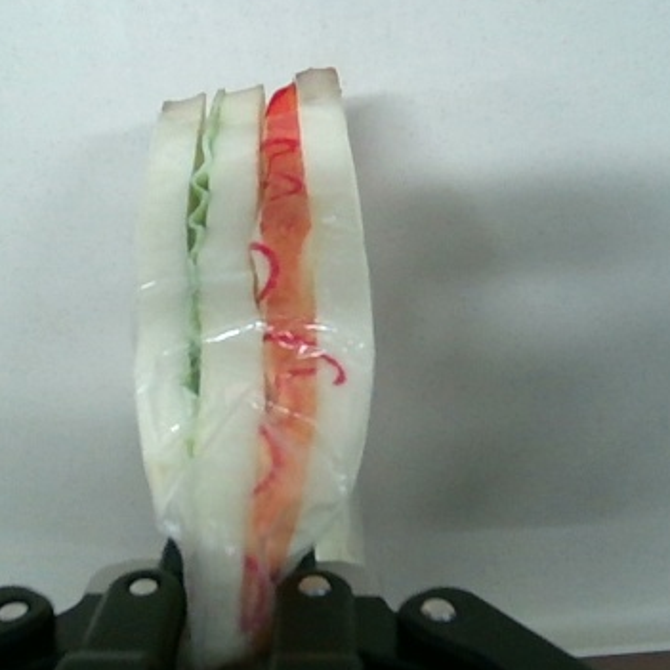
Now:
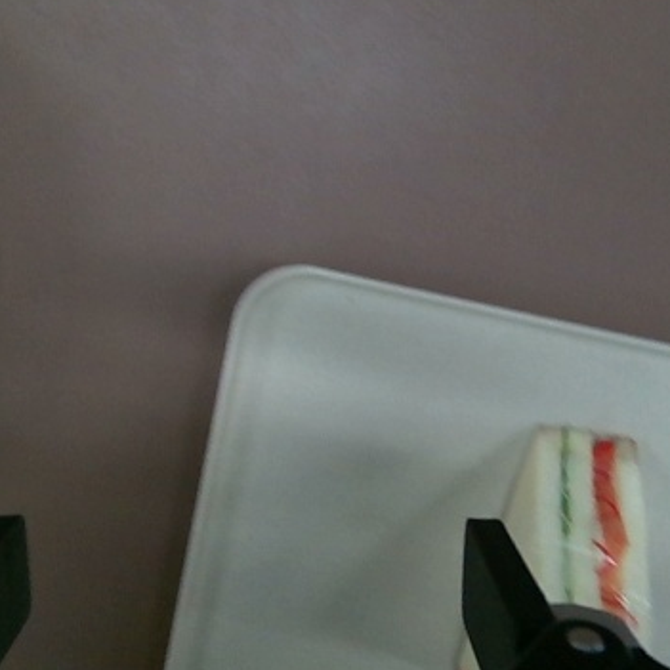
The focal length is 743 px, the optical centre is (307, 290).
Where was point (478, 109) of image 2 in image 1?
out of view
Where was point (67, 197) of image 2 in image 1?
out of view
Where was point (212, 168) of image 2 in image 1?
out of view
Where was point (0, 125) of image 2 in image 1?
out of view
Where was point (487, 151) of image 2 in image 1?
out of view
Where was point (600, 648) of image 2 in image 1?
on the gripper
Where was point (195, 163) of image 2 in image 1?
out of view
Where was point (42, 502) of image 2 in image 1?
out of view
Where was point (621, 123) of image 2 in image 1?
out of view
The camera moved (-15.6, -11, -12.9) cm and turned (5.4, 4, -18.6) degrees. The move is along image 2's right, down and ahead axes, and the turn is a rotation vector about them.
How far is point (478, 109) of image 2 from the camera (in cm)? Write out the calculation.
In image 1: out of view, so can't triangulate
Estimated depth ≈ 34.1 cm
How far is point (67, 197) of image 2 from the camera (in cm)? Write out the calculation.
In image 1: out of view, so can't triangulate
Estimated depth ≈ 35.6 cm
